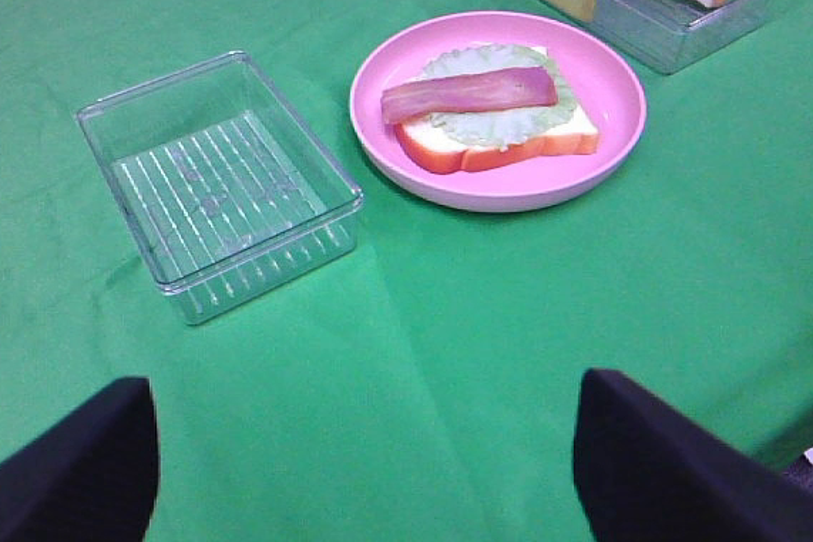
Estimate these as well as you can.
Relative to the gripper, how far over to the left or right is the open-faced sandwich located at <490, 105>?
About 9.8 centimetres right.
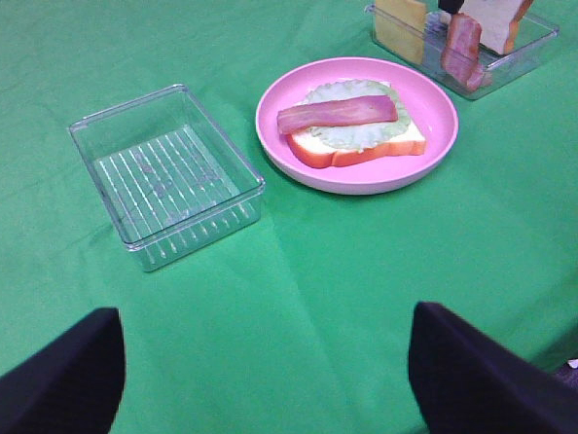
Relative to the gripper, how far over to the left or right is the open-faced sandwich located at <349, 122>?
About 9.6 centimetres right.
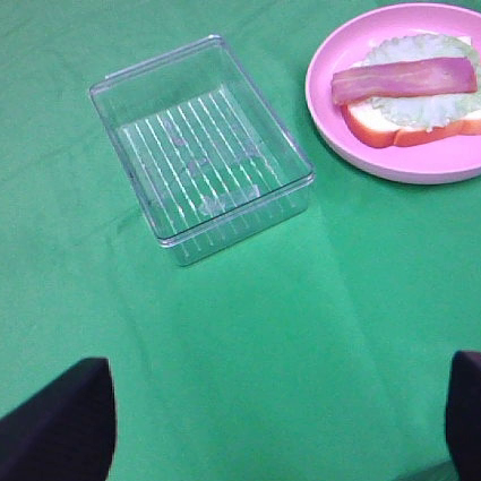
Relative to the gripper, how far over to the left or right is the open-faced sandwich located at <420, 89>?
About 13.1 centimetres right.
